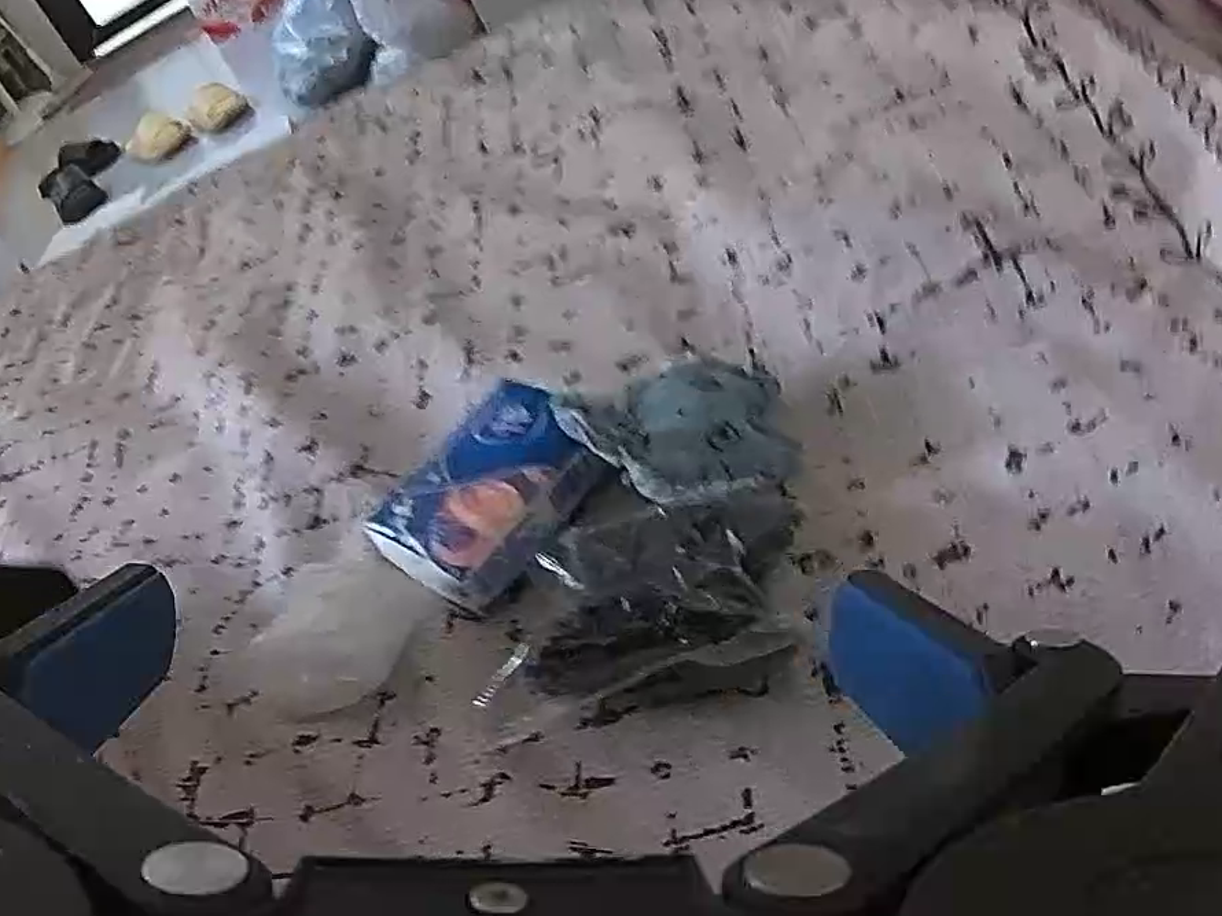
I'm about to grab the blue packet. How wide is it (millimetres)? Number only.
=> 64
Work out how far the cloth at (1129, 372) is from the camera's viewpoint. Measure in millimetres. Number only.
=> 241
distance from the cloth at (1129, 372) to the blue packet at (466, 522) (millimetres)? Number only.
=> 195
